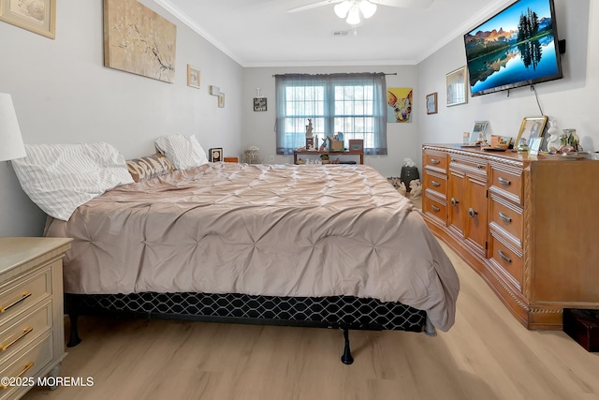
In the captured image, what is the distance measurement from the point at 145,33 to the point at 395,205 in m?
2.62

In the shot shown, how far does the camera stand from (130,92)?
3.04 meters

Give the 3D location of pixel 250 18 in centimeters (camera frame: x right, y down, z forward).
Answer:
(-54, -199, 409)

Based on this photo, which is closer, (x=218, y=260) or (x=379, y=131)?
(x=218, y=260)

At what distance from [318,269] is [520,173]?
1324 millimetres

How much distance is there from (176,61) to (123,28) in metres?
1.00

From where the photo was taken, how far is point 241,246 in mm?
1728

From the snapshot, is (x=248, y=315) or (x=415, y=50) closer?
(x=248, y=315)

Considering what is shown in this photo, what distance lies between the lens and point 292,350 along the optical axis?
6.02 ft

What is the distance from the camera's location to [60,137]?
2270 mm

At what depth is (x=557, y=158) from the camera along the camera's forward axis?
6.74 feet

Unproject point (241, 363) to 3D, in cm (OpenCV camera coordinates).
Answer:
(-27, 76, 172)

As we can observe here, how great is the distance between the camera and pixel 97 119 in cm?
264

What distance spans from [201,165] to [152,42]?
1.16 meters

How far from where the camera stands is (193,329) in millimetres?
2039

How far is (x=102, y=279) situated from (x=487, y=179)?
2.53m

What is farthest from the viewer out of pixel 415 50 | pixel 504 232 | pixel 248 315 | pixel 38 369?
pixel 415 50

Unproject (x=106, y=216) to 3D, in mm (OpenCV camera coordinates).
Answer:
(-939, 82, 1812)

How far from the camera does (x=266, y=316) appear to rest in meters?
1.78

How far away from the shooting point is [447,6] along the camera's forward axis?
374 centimetres

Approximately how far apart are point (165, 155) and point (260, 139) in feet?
11.0

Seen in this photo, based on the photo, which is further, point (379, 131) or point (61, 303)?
point (379, 131)

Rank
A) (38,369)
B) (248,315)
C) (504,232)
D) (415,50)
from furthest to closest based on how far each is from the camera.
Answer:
(415,50), (504,232), (248,315), (38,369)
